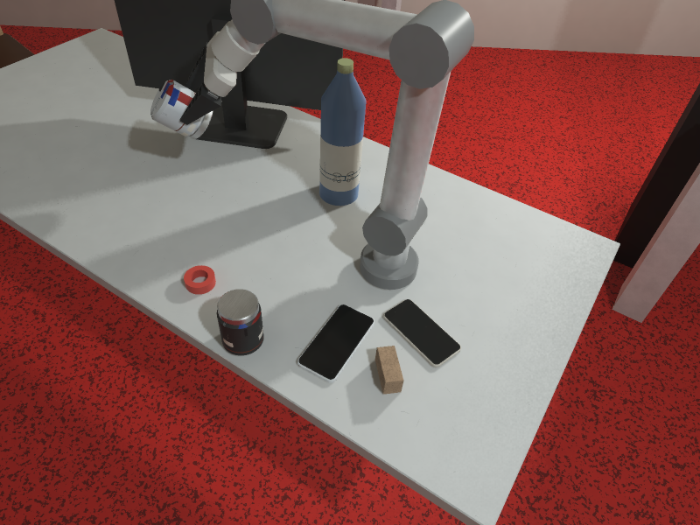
- depth reading for the phone at column 336, row 343: 94.1 centimetres
- depth at the jar at column 240, row 322: 85.6 centimetres
- distance from camera to the bottle at column 341, row 136: 107.4 centimetres
- nearer the camera, pixel column 321, row 354 or pixel column 146, row 240: Pixel column 321, row 354
